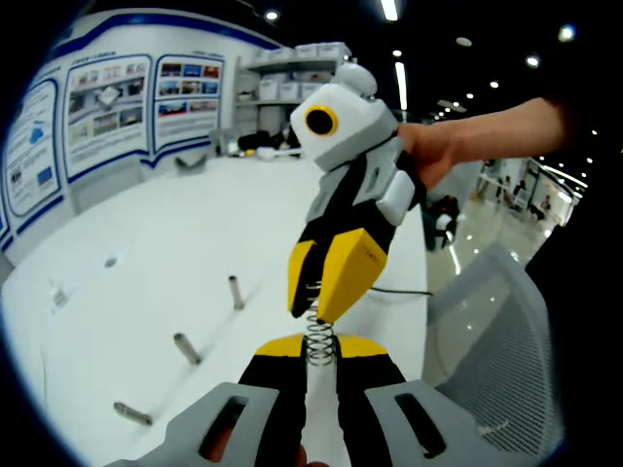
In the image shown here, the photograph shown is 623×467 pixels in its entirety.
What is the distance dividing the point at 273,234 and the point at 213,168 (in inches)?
28.03

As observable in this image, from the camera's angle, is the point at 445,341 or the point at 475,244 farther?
the point at 475,244

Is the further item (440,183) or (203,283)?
(440,183)

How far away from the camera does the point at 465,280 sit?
10.38 inches

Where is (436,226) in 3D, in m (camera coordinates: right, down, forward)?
(0.583, -0.057, 0.869)

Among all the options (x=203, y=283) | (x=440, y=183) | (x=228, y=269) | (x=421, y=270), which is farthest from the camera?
(x=440, y=183)

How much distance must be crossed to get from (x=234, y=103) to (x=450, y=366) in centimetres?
308.3

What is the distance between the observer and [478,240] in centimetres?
217.6

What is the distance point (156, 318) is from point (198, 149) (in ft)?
8.12

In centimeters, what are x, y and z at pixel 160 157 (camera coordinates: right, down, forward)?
(-163.3, -85.6, 160.9)

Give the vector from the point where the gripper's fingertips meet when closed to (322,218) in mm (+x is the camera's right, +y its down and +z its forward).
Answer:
(2, -72, 26)

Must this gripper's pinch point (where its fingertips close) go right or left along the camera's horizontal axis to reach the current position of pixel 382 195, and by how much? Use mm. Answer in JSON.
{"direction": "right", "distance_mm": 33}

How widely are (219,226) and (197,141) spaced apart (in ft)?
7.29

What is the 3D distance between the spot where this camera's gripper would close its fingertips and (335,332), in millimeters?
158

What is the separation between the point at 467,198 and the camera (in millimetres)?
920

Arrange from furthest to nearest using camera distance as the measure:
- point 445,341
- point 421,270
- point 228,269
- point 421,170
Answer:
1. point 421,270
2. point 228,269
3. point 445,341
4. point 421,170

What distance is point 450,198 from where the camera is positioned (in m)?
0.94

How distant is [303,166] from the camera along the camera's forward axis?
103.3 cm

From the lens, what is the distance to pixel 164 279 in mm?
289

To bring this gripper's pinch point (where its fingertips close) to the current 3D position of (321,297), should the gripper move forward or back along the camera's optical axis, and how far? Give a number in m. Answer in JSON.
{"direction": "back", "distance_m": 0.019}

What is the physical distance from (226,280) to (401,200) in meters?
0.30

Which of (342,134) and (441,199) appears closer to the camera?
(342,134)

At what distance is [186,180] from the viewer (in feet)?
2.46

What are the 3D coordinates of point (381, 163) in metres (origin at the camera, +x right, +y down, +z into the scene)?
(0.044, -0.049, 0.126)

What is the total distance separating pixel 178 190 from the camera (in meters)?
0.64

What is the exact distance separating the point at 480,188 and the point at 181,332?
5.96m

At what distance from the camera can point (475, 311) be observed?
0.751 ft
